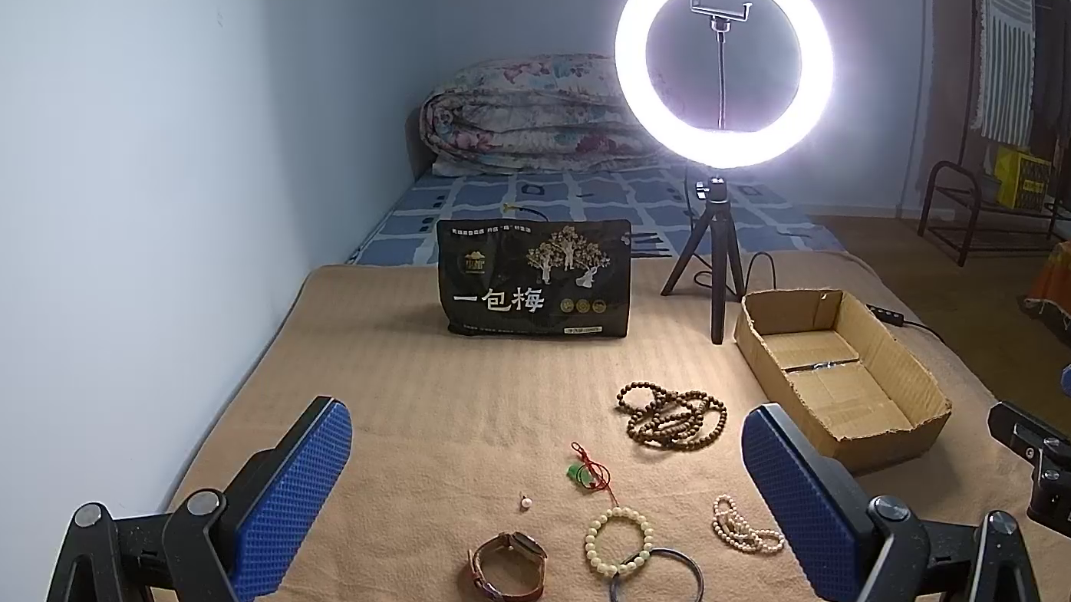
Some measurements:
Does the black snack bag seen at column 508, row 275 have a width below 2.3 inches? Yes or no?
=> No.
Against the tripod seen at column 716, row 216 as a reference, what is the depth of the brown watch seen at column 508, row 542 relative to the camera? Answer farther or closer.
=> Closer.
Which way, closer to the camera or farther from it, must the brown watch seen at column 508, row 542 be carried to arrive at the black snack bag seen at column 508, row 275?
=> Farther.
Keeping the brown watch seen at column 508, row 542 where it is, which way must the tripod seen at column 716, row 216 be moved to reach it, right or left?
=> Left.
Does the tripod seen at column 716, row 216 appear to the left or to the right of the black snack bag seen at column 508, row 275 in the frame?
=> Right.
